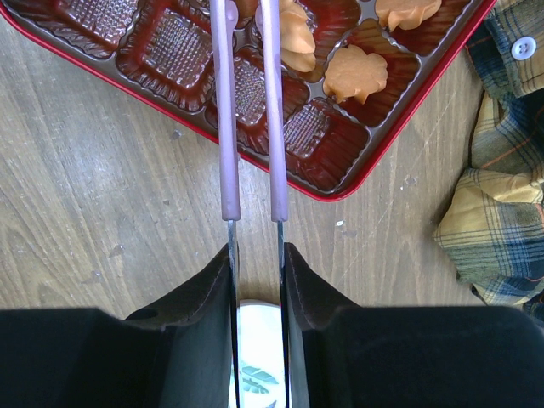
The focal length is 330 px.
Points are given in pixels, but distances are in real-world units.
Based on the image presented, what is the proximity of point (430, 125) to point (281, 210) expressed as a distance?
0.189m

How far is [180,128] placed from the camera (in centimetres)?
20.8

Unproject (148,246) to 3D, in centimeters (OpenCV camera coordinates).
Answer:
(-8.9, 2.8, 23.5)

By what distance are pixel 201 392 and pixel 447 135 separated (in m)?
0.258

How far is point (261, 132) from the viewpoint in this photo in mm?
210

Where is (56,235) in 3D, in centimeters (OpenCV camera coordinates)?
(-14.3, 2.0, 21.6)

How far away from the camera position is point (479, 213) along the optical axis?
0.249 metres

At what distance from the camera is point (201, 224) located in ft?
0.781

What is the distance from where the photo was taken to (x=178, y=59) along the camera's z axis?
0.615 feet

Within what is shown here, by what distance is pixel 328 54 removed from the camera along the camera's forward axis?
6.61 inches

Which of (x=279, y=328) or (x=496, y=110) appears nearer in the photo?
(x=496, y=110)

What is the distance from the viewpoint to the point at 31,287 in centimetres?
22.7

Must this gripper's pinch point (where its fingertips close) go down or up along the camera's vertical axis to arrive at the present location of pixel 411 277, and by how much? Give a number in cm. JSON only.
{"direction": "down", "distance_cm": 4.8}

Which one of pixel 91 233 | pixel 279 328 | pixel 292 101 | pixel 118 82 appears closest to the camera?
pixel 118 82

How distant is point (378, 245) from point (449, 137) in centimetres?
10.2

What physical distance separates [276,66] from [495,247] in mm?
220

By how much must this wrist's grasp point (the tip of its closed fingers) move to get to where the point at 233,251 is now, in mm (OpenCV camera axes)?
(-10, -2, -16)

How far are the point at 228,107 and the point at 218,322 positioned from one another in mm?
76

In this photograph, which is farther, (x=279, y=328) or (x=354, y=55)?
(x=279, y=328)

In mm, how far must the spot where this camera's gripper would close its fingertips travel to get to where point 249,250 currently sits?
109

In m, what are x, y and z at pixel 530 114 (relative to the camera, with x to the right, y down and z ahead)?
(0.177, -0.063, 0.227)

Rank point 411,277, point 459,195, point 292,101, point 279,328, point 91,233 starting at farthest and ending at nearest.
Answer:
point 411,277 > point 279,328 > point 459,195 > point 91,233 > point 292,101

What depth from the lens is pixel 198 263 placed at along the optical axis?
9.86 inches

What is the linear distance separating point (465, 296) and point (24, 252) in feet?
1.275

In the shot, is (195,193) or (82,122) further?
(195,193)

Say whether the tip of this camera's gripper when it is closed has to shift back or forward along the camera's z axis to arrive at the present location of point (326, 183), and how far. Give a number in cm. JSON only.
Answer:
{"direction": "forward", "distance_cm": 4.8}

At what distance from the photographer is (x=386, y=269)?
29.9 cm
